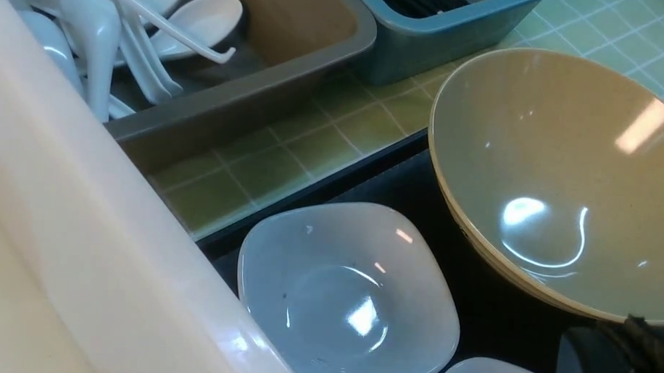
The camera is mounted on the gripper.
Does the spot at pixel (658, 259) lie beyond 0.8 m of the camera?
No.
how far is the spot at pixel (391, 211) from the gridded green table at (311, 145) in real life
0.097 m.
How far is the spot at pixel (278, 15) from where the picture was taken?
0.525 m.
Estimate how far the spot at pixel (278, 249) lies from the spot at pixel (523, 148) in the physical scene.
0.209 m.
